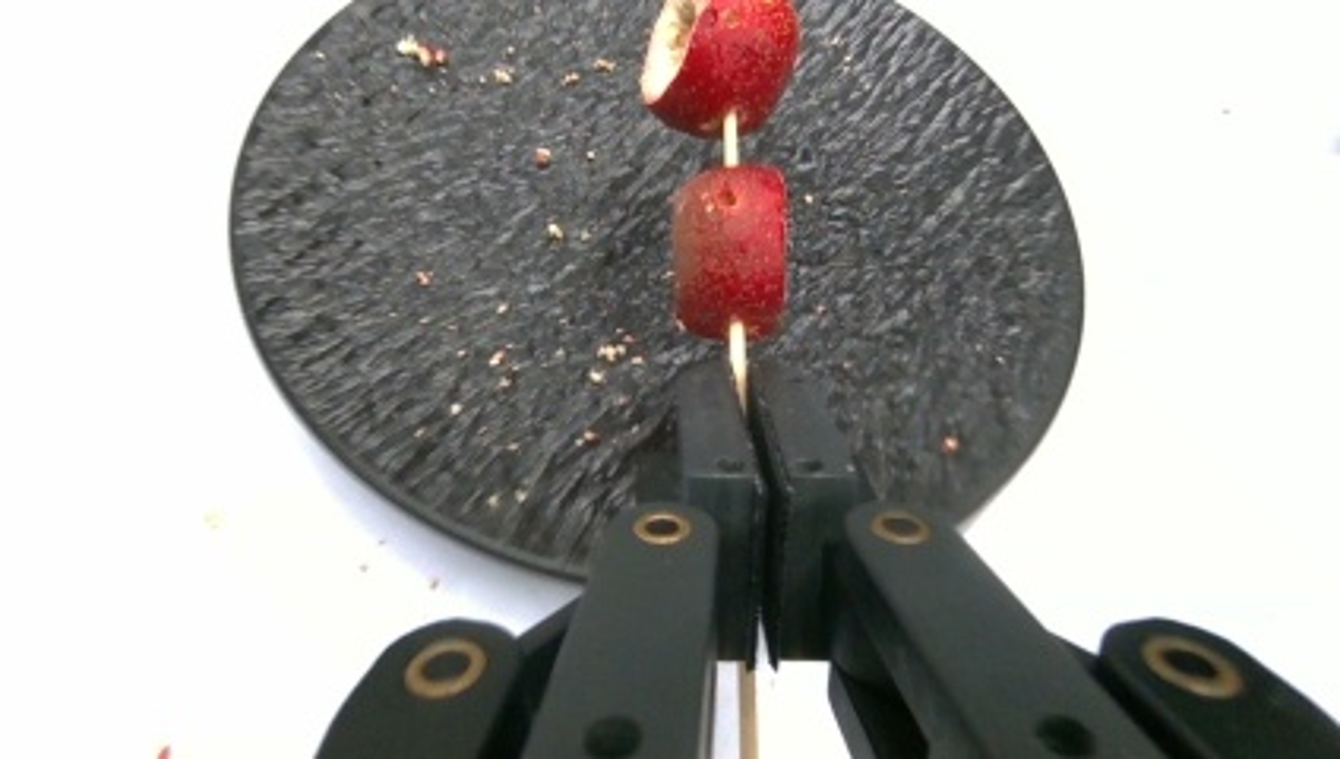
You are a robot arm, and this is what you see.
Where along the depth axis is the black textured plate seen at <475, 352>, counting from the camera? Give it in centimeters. 15.0 cm.
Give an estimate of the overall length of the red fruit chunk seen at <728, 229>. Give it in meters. 0.023 m.
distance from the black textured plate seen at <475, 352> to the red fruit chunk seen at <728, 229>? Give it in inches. 2.9 in.
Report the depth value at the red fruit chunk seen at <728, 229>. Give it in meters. 0.098 m.
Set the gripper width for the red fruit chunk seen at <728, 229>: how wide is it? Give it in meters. 0.017 m.
